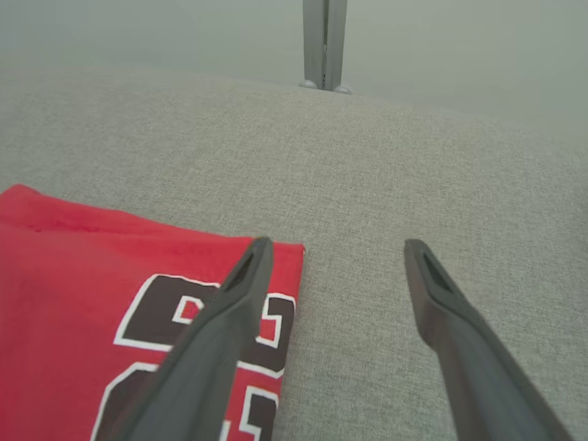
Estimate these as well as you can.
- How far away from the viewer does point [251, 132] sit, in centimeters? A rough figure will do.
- ~31 centimeters
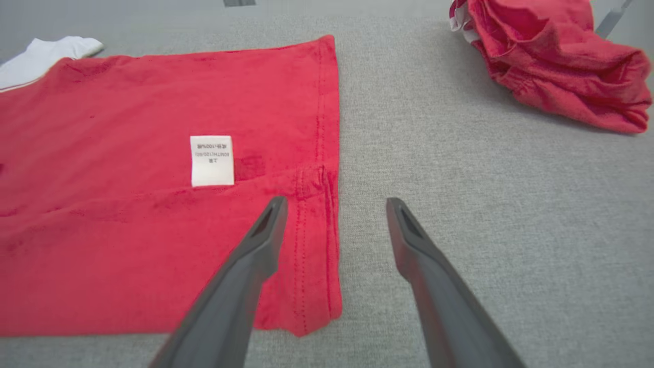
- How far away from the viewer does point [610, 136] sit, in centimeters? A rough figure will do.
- ~19 centimeters
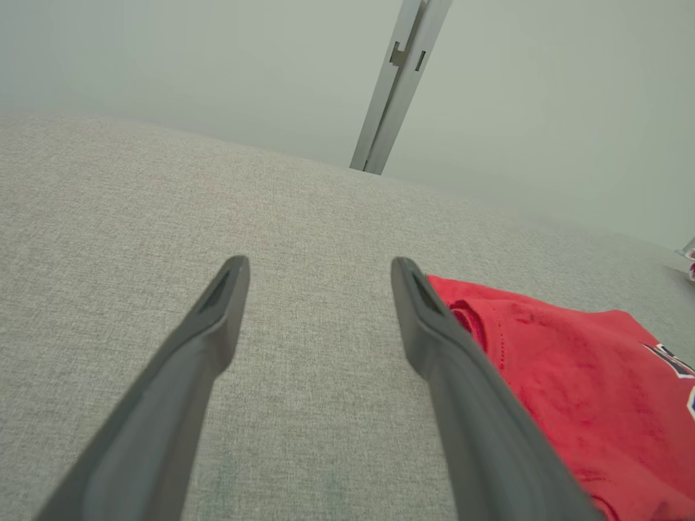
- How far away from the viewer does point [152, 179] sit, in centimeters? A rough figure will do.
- ~29 centimeters
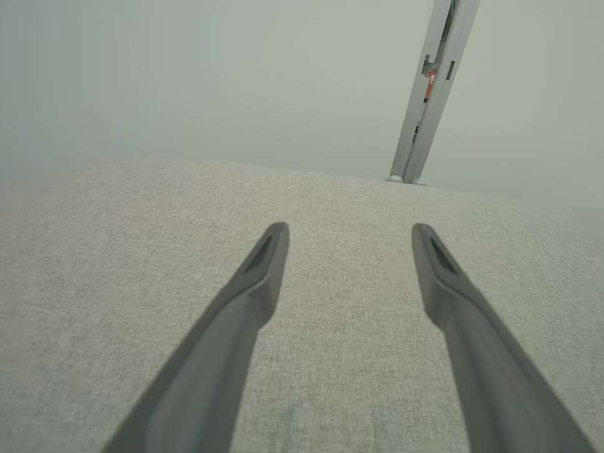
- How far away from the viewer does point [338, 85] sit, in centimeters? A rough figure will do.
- ~59 centimeters
